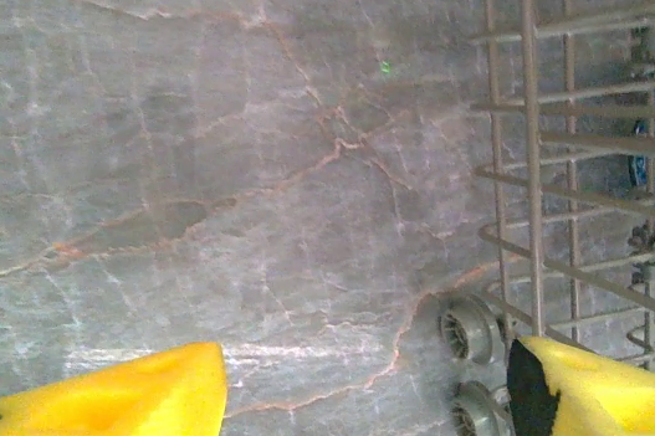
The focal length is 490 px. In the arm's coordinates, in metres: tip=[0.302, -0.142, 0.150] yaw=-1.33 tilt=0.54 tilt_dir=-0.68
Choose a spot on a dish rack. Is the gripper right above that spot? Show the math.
Dish rack: pixel (645, 268)
Where the gripper would land: (235, 226)
Offset right in the picture ≈ 0.257 m
Offset up in the picture ≈ -0.054 m
Picture right, in the arm's axes = (cos(yaw), sin(yaw)) = (cos(-1.33), sin(-1.33)) = (0.238, -0.971)
Picture up, in the arm's axes = (-sin(yaw), cos(yaw)) = (0.971, 0.238)
Move = offset right × picture right + offset up × picture up = 0.257 × (0.238, -0.971) + (-0.054) × (0.971, 0.238) = (0.009, -0.262) m
Target = tip + move = (0.302, -0.142) + (0.009, -0.262) = (0.311, -0.404) m
Distance to move = √(0.009² + (-0.262)²) = 0.262 m
Lined up (within 0.02 m)? 0.262 ≥ 0.02, so no
